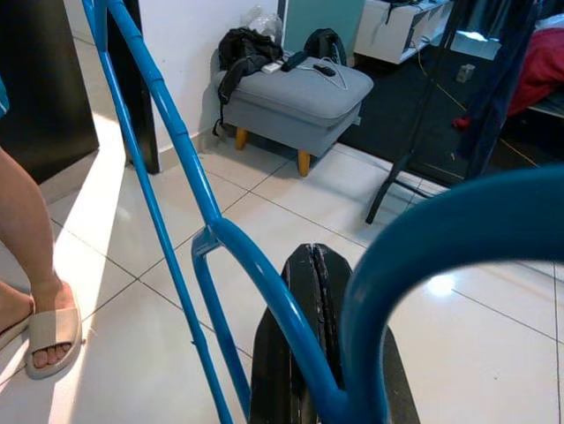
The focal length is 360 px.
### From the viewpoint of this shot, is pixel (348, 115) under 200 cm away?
Yes.

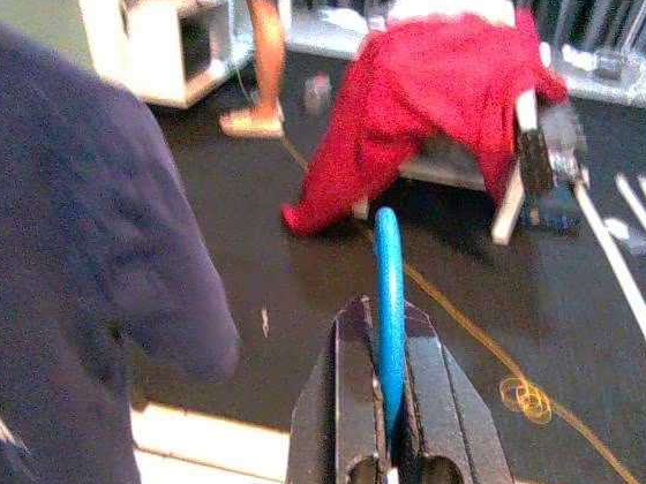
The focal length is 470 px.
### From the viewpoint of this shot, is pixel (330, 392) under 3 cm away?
No.

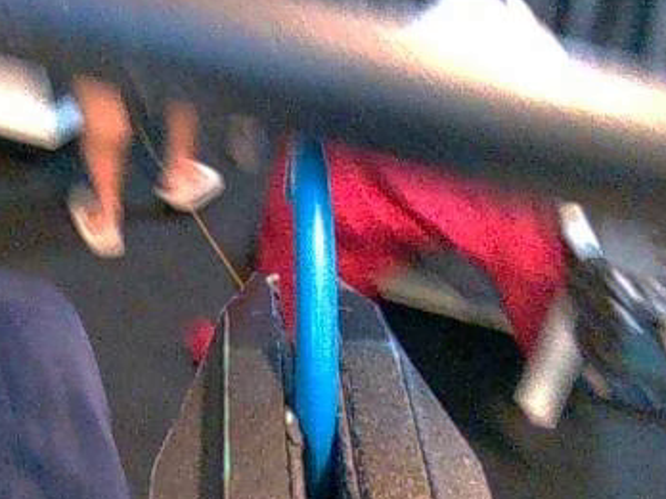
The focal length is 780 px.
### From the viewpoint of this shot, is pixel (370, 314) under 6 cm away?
No.

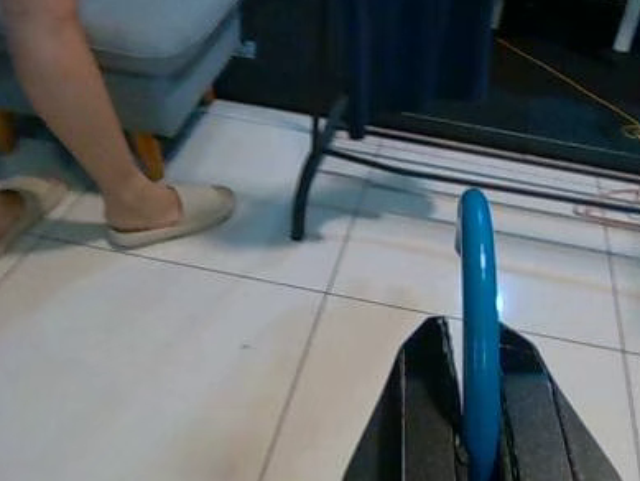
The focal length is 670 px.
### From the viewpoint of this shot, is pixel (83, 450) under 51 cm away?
No.

